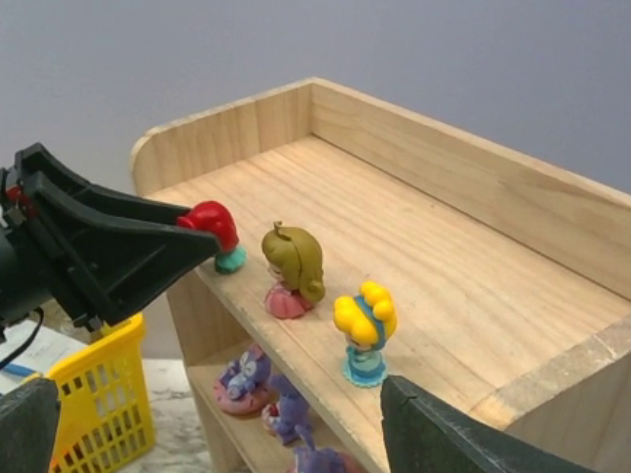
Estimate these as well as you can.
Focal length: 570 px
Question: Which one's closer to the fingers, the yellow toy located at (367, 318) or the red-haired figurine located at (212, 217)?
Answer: yellow toy

